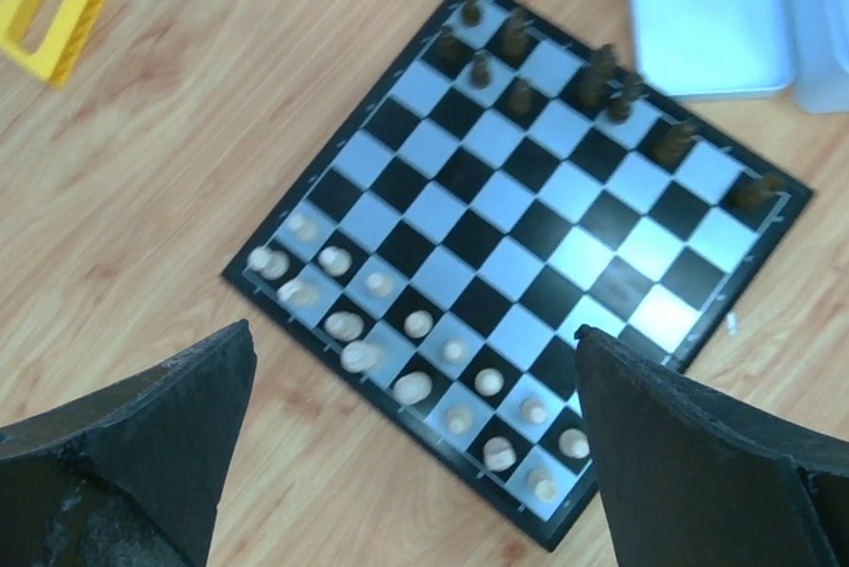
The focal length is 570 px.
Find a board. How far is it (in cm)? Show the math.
Position in the image: (537, 236)
Opposite edges: (344, 123), (681, 371)
Apparent size = sqrt((681 - 344)**2 + (371 - 123)**2) = 418 px
Actual size ~ 27.7 cm
Depth = focal length * actual size / apparent size = 570 * 27.7 / 418 = 37.8 cm
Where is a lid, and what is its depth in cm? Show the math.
Position in the image: (710, 18)
Opposite edges: (633, 27), (787, 21)
Apparent size = sqrt((787 - 633)**2 + (27 - 21)**2) = 154 px
Actual size ~ 10.6 cm
Depth = focal length * actual size / apparent size = 570 * 10.6 / 154 = 39.2 cm
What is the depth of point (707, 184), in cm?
36.4
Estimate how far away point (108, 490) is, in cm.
7.8
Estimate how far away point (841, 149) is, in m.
0.374
